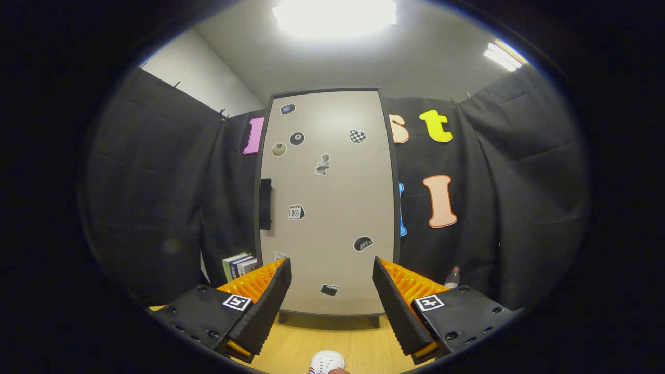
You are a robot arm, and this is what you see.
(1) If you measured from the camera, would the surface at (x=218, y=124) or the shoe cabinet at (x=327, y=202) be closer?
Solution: the shoe cabinet at (x=327, y=202)
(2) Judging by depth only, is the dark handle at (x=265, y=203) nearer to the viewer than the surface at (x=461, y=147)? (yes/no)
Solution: yes
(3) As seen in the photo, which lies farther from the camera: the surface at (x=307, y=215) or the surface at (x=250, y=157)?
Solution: the surface at (x=250, y=157)
